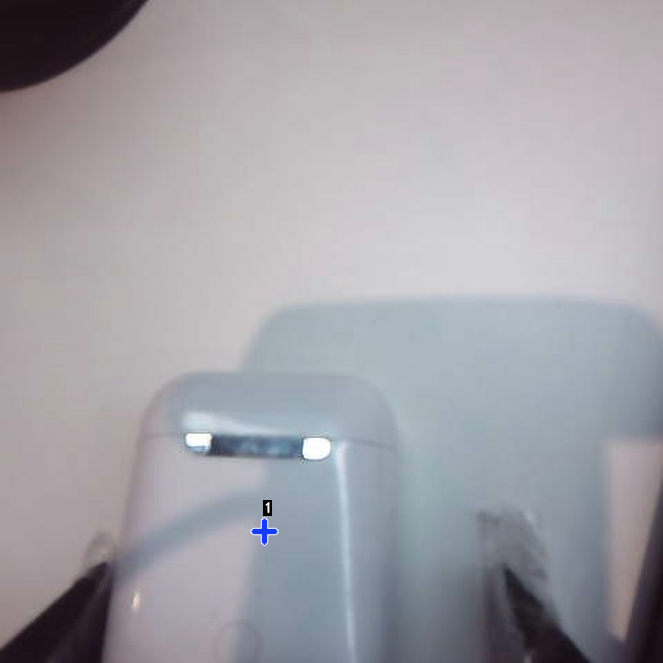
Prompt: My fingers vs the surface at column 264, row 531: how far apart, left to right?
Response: My estimate is 0.6cm left.

